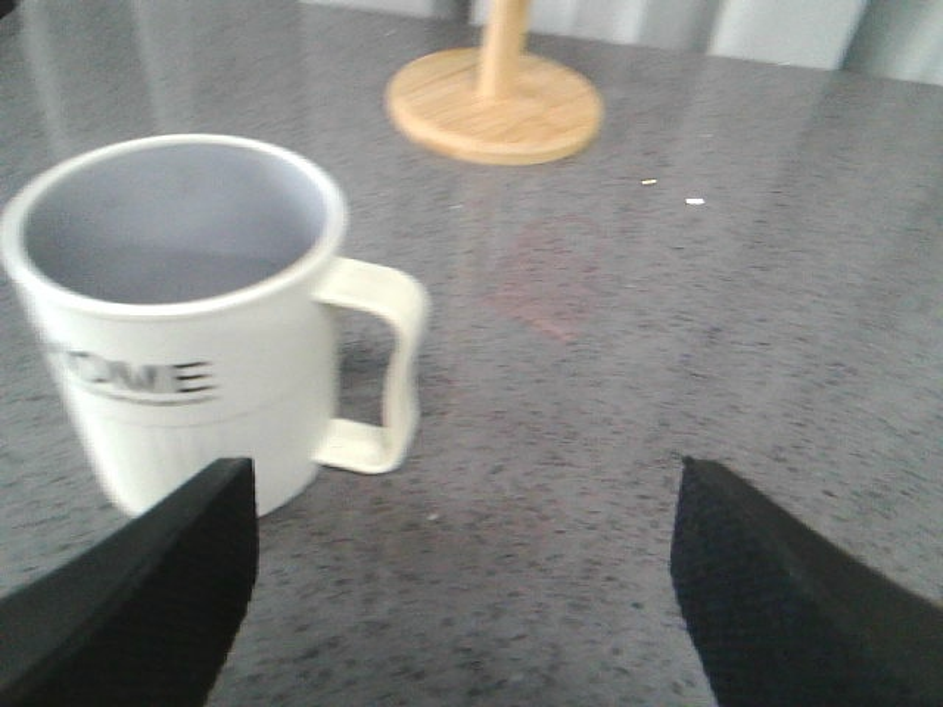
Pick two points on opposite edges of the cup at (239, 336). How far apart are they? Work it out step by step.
Real size ≈ 11.8 cm
Opposite edges: (149, 137), (306, 485)
Apparent size = √((306 - 149)² + (485 - 137)²) = 382 px
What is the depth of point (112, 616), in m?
0.07
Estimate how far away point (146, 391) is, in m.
0.18
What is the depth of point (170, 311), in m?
0.16
